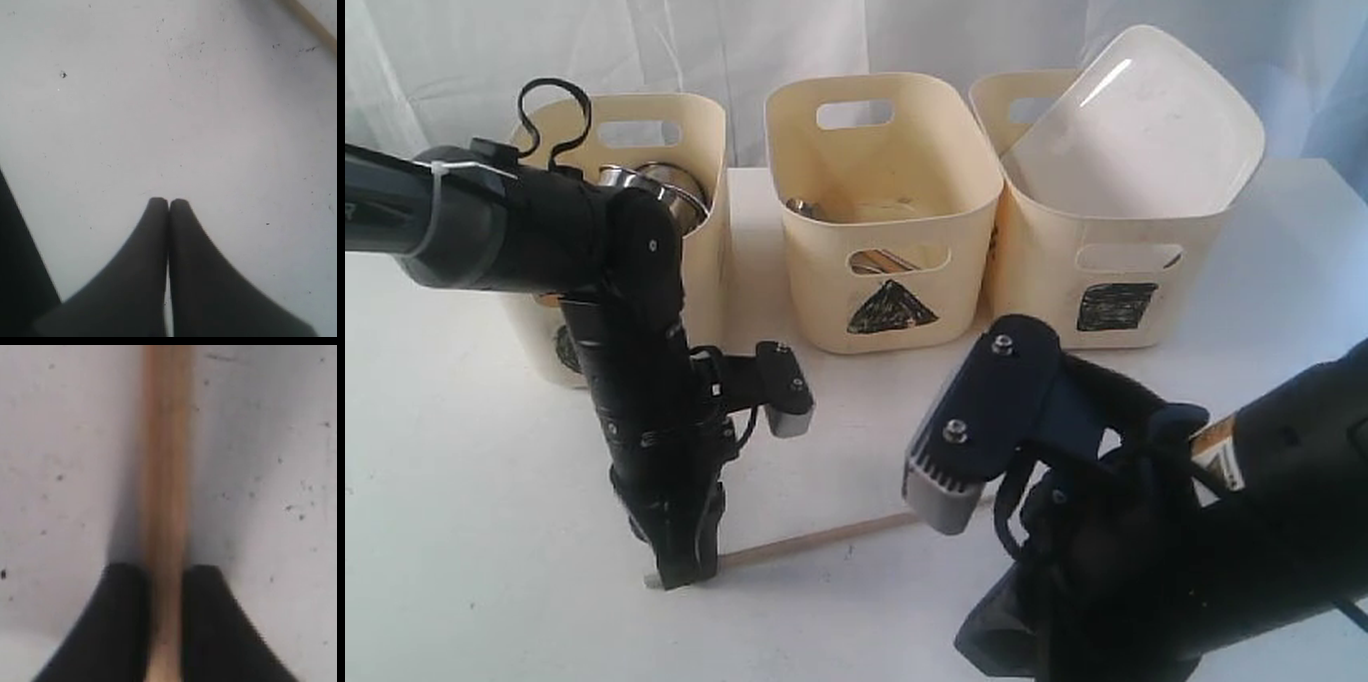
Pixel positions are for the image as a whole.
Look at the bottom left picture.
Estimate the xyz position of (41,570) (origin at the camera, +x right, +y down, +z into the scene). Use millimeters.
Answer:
(-22, 10, 119)

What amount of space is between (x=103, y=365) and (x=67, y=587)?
0.128 ft

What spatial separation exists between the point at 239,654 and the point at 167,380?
0.04 m

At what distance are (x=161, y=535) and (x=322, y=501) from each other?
0.099 ft

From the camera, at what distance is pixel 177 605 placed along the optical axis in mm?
101

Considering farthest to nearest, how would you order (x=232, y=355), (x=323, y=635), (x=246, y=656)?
(x=323, y=635) → (x=232, y=355) → (x=246, y=656)

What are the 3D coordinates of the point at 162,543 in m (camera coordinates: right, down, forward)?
(-0.001, 0.005, 0.119)

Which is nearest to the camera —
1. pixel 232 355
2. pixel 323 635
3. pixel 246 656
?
pixel 246 656

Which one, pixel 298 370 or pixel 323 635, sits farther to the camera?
pixel 323 635

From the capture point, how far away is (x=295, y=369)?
4.51 inches

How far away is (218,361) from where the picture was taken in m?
0.11

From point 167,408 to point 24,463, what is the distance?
25mm

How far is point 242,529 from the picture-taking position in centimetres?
12.4

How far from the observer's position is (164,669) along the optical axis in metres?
0.10

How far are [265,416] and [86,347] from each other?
0.03m

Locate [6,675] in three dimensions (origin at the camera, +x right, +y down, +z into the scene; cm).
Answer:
(-2.8, 2.8, 12.5)

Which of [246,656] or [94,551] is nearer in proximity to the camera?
[246,656]

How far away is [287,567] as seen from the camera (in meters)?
0.13

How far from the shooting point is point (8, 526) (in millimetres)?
114

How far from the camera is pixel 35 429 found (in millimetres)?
109

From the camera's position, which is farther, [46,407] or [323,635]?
[323,635]

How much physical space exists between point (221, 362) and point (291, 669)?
6.1 centimetres

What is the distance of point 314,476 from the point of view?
123 mm
